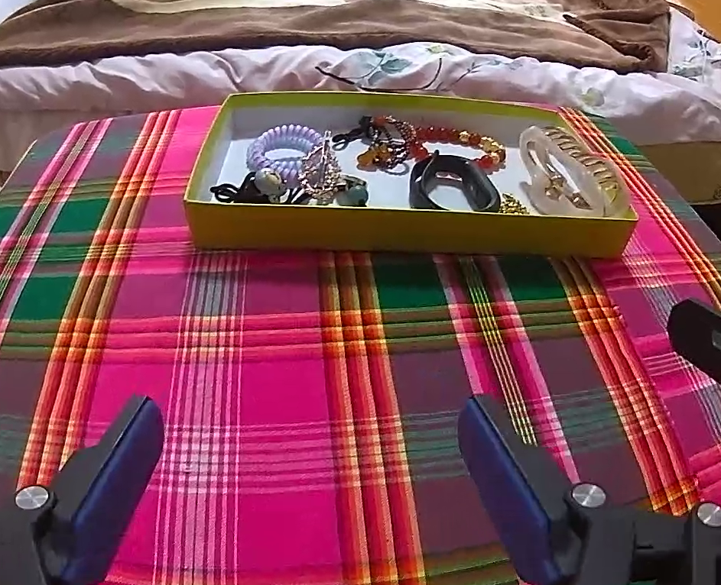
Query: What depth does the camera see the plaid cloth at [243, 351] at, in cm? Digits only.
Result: 21.8
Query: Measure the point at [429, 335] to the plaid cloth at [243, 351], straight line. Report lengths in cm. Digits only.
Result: 9.1
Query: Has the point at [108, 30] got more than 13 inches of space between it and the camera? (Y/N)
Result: Y
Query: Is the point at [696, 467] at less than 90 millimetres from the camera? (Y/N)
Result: N
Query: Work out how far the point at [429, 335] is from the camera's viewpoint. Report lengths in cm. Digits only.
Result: 23.3
